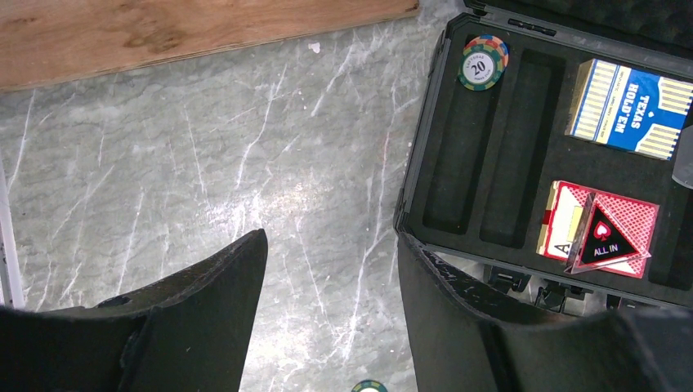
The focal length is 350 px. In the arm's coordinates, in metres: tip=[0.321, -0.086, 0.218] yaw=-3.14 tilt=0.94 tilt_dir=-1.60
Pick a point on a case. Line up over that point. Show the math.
Case: at (507, 147)
Where the gripper would land: (330, 226)
Offset right in the image ≈ 0.162 m
Offset up in the image ≈ 0.077 m
Image right, in the arm's axes = (cos(yaw), sin(yaw)) = (cos(-3.14), sin(-3.14)) = (-1.000, -0.002)
Image up, in the arm's axes = (-sin(yaw), cos(yaw)) = (0.002, -1.000)
Move = offset right × image right + offset up × image up = 0.162 × (-1.000, -0.002) + 0.077 × (0.002, -1.000) = (-0.162, -0.077) m
Goal = tip + move = (0.321, -0.086) + (-0.162, -0.077) = (0.159, -0.163) m
Length of the move = √((-0.162)² + (-0.077)²) = 0.179 m
Lined up already (within 0.02 m)? 0.179 ≥ 0.02, so no
